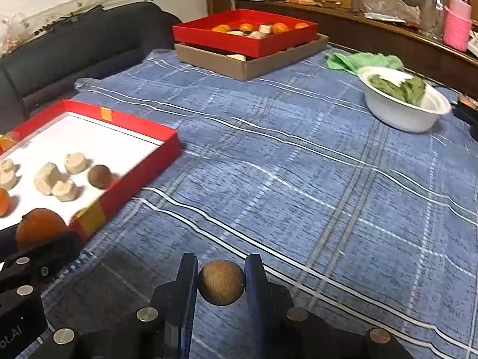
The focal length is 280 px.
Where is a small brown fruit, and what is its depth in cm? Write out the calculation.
Location: (221, 281)
Endpoints: (221, 259), (221, 306)
Apparent span = 306 - 259 = 47 px
Actual span ≈ 2.0 cm
Depth = focal length * actual span / apparent span = 280 * 2.0 / 47 = 11.9 cm
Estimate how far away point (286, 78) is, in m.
0.440
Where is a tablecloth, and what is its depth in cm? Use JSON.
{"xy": [357, 219], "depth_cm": 21.9}
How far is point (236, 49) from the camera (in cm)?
45.2
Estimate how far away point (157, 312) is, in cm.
7.9
